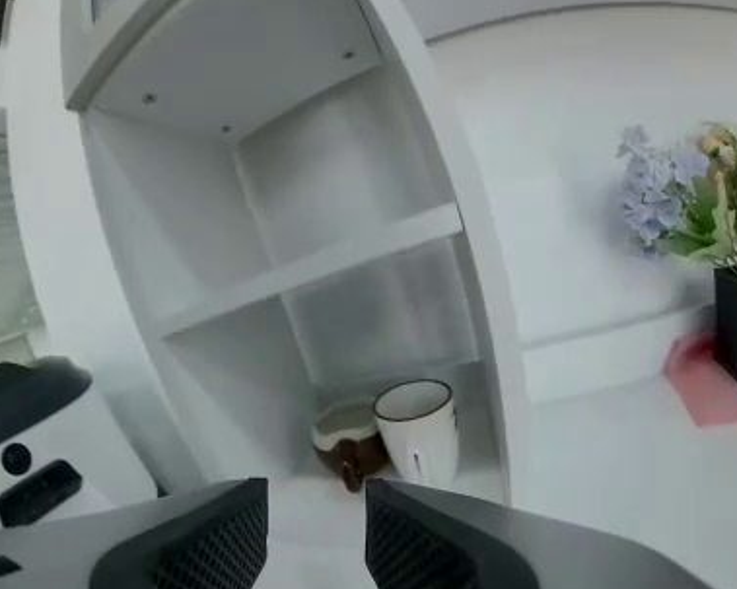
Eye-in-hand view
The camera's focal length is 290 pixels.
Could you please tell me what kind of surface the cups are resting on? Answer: A white cabinet shelf or countertop
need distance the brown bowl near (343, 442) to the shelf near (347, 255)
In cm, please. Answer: 21.1cm
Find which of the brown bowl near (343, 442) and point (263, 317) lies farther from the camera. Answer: Point (263, 317)
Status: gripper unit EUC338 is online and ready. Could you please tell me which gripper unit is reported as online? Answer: The gripper unit reported as online is EUC338.
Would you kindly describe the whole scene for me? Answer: The view shows a tilted white shelving unit with a white dark-rimmed cup and a brown and cream vessel in its lower compartment. To the right, blue and peach flowers with green leaves stand in a dark container by a pinkish-red item. A white and black object is partly visible on the left, and dark gripper fingers reach in from the bottom.
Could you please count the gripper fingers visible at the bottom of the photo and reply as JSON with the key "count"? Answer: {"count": 2}
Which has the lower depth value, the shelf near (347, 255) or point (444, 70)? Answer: The shelf near (347, 255)
